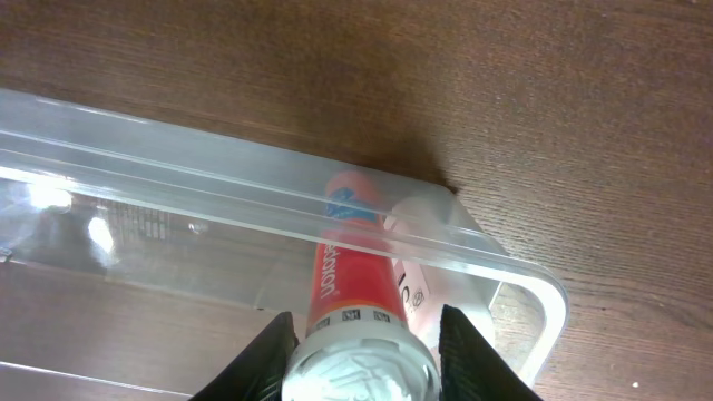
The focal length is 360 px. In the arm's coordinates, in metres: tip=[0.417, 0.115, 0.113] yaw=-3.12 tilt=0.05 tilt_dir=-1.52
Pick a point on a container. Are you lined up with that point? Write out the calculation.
Container: pixel (164, 222)
Spot straight below the gripper: (352, 331)
Offset right in the picture ≈ -0.116 m
Offset up in the picture ≈ -0.028 m (as if seen from straight overhead; perspective puts the point's pixel above the landing spot)
Picture right, in the arm's axes = (cos(yaw), sin(yaw)) = (cos(-3.12), sin(-3.12)) = (-1.000, -0.022)
Picture up, in the arm's axes = (-sin(yaw), cos(yaw)) = (0.022, -1.000)
Move = offset right × picture right + offset up × picture up = -0.116 × (-1.000, -0.022) + (-0.028) × (0.022, -1.000) = (0.115, 0.031) m
Goal = tip + move = (0.417, 0.115) + (0.115, 0.031) = (0.532, 0.146) m
Length of the move = √(0.115² + 0.031²) = 0.119 m
Lined up (within 0.02 m)? 0.119 ≥ 0.02, so no
